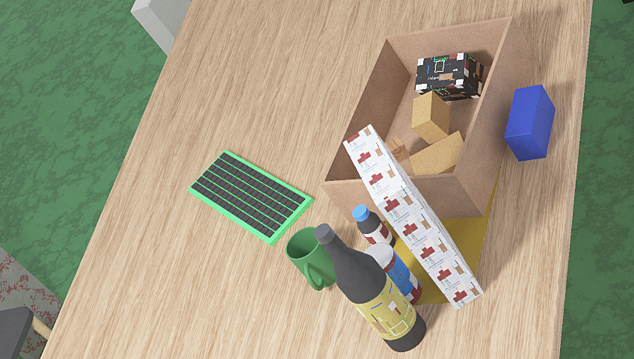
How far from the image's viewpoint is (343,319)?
207.7 centimetres

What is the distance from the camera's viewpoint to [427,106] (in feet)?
7.16

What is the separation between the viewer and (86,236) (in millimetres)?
4043

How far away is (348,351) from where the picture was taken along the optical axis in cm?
202.0

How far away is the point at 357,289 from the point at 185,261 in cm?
69.4

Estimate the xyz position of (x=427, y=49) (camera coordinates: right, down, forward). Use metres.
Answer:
(0.230, -0.270, 2.354)

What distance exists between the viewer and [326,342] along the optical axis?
6.769 feet

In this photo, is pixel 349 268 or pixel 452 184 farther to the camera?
pixel 452 184

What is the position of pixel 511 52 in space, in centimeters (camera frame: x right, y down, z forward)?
(37.5, -24.5, 218.4)

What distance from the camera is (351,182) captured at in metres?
2.13

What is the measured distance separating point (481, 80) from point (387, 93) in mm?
201

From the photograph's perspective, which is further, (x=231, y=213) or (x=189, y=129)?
(x=189, y=129)

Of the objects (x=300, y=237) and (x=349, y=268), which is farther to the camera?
(x=300, y=237)

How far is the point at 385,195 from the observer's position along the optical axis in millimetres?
1774

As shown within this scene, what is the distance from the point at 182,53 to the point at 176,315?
3.072ft

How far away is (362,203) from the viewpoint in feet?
7.12

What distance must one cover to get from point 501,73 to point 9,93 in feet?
11.35

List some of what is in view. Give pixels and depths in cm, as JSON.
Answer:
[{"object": "box", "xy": [412, 217], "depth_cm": 180.5}, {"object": "keyboard", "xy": [250, 197], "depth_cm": 243.5}]
